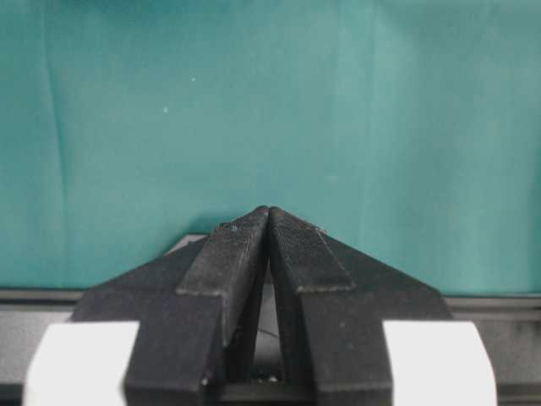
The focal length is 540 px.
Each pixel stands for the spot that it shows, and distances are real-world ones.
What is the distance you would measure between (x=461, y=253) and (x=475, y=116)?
106mm

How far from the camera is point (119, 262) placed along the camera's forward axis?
0.41 meters

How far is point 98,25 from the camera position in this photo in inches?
14.41

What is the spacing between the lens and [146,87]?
1.239ft

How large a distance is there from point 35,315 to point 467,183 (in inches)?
13.74

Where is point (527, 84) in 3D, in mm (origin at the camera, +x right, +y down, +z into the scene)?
(192, -83, 385)

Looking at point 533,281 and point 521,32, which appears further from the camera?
point 533,281

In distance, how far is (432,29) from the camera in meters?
0.37

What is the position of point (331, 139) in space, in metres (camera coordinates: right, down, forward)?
(0.052, -0.044, 0.391)

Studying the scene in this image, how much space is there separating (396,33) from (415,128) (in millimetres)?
69

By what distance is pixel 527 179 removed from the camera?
404mm

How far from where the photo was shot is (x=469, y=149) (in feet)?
1.30

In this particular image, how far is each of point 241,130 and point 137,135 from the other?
0.07 metres

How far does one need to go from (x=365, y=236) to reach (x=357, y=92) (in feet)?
0.36

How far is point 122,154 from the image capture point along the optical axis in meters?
0.39

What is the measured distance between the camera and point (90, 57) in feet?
1.22

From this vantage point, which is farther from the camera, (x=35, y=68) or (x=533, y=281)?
(x=533, y=281)

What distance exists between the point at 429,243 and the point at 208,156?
182mm

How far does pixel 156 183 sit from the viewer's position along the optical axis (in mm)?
396

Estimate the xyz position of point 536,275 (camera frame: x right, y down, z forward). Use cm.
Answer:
(21.9, 6.0, 42.5)
